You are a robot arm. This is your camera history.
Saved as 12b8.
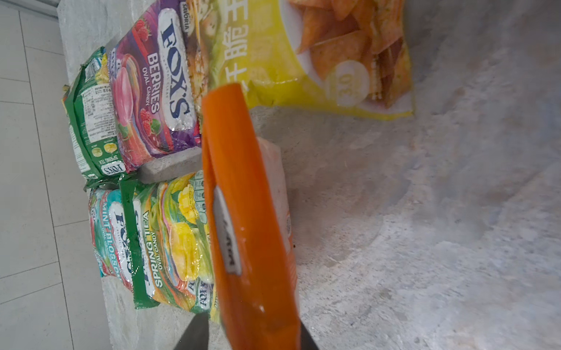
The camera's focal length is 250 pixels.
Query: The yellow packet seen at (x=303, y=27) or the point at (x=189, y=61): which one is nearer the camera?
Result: yellow packet seen at (x=303, y=27)
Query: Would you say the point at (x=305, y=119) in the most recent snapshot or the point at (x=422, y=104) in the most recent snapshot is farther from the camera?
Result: point at (x=305, y=119) in the most recent snapshot
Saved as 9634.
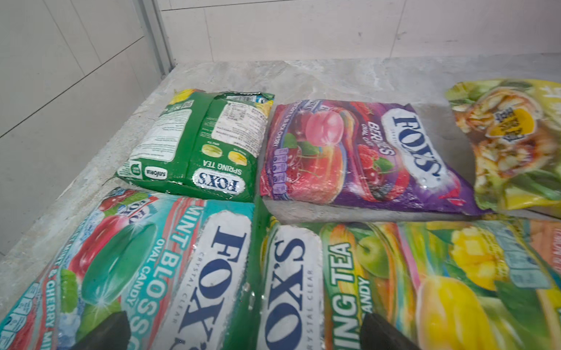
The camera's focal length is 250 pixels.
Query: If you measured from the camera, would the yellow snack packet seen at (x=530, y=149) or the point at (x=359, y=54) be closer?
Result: yellow snack packet seen at (x=530, y=149)
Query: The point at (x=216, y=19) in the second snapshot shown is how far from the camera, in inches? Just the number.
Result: 17.0
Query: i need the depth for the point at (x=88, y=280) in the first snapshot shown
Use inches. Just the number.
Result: 16.9
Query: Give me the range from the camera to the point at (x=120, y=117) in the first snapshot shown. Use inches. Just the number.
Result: 9.4
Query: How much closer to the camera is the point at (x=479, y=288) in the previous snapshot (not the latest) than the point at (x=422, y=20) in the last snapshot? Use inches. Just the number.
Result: 11.2
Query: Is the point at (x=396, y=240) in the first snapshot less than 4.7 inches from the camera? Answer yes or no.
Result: no
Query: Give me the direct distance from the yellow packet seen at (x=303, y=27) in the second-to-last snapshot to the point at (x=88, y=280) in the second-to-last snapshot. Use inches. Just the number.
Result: 22.2
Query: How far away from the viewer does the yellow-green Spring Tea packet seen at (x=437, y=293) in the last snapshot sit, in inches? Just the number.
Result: 5.0
